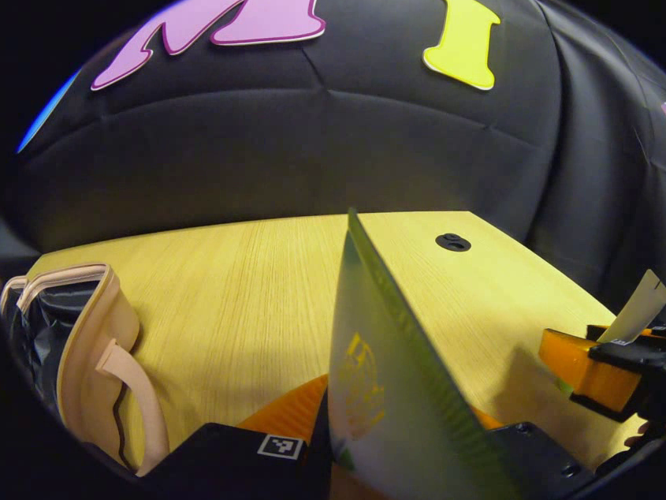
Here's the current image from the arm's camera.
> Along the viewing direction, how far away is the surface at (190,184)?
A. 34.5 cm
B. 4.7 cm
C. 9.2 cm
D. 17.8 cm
A
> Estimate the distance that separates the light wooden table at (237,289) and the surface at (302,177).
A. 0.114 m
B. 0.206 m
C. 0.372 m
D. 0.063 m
B
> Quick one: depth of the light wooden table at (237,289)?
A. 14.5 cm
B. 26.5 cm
B
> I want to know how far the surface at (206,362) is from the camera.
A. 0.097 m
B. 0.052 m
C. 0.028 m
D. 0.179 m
D
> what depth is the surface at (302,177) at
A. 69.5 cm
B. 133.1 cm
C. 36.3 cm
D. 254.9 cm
C
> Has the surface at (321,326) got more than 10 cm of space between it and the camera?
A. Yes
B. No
A
